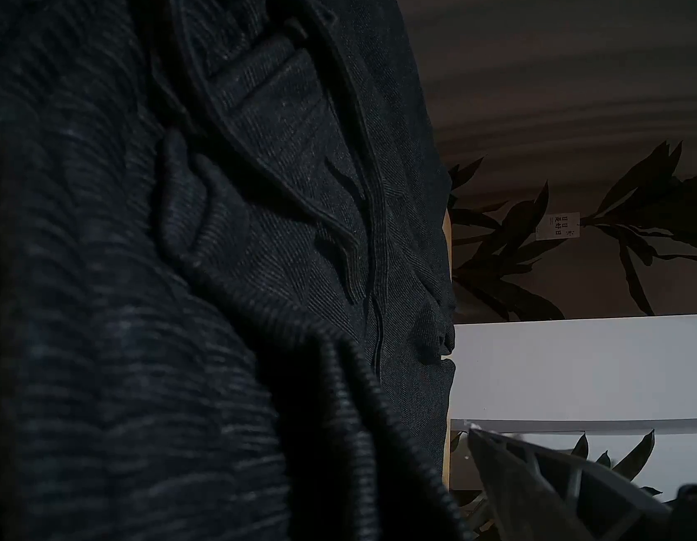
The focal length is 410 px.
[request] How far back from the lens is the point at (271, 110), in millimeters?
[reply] 116mm
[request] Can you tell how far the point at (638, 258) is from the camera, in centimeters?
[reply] 117cm
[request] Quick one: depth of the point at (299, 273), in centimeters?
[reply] 14cm
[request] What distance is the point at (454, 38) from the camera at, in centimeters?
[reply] 94cm
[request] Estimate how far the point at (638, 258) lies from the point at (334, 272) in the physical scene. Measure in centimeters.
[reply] 134cm
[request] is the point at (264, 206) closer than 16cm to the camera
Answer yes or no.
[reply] Yes
